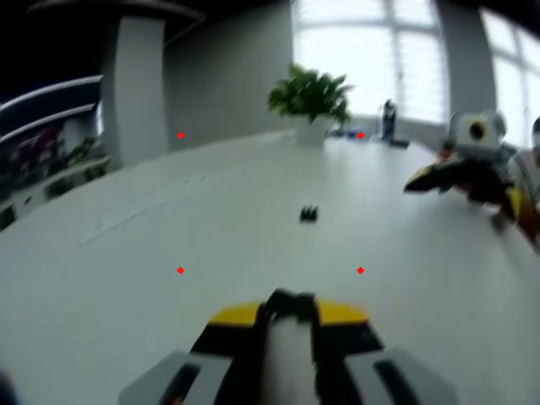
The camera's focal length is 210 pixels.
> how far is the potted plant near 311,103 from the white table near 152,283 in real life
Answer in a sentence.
Going straight from the white table near 152,283 to the potted plant near 311,103 covers 0.831 meters.
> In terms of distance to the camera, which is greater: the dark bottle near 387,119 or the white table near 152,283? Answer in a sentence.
Out of the dark bottle near 387,119 and the white table near 152,283, the one further from the camera is the dark bottle.
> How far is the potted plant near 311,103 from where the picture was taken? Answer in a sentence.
The depth of the potted plant near 311,103 is 0.782 meters.
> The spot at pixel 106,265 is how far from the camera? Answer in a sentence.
The camera sees the spot at pixel 106,265 at a depth of 0.165 meters.
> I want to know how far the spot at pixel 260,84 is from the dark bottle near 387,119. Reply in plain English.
Straight-line distance, the spot at pixel 260,84 to the dark bottle near 387,119: 1.661 meters.
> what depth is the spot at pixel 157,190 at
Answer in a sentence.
By my estimate, the spot at pixel 157,190 is 0.386 meters from the camera.
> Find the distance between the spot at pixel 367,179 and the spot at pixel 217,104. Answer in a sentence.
Going straight from the spot at pixel 367,179 to the spot at pixel 217,104 covers 2.595 meters.
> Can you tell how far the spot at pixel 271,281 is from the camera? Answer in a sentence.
From the viewpoint of this photo, the spot at pixel 271,281 is 0.152 meters away.
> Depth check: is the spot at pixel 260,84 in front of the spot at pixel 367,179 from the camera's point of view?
No.
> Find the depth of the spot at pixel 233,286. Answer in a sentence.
Seen from the camera, the spot at pixel 233,286 lies at a depth of 0.149 meters.
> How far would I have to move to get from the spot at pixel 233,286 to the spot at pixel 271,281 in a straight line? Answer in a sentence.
Measured in 3D, the distance from the spot at pixel 233,286 to the spot at pixel 271,281 is 0.029 meters.
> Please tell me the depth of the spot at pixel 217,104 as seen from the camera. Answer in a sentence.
From the lens, the spot at pixel 217,104 is about 2.489 meters away.
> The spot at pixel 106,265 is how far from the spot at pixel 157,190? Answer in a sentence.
Measured point to point, the spot at pixel 157,190 and the spot at pixel 106,265 are 0.244 meters apart.
